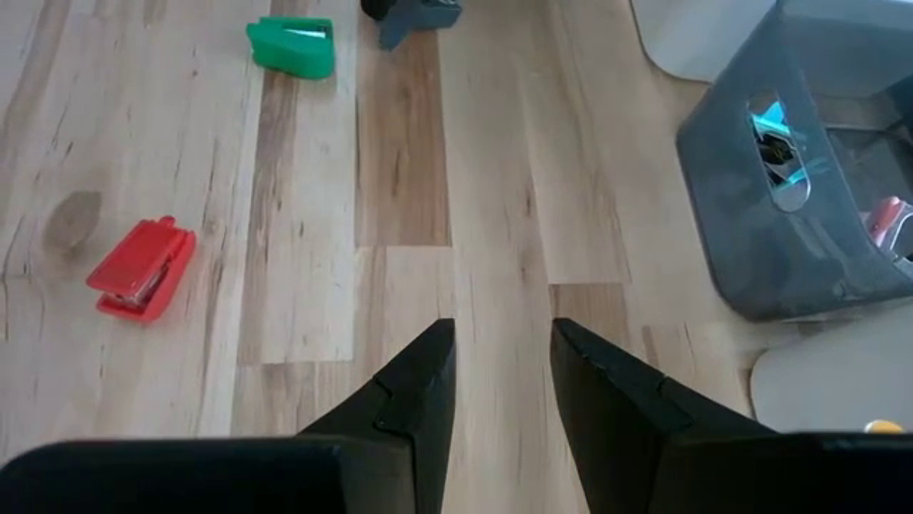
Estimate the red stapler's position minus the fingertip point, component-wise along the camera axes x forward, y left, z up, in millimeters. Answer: (50, 125, 12)
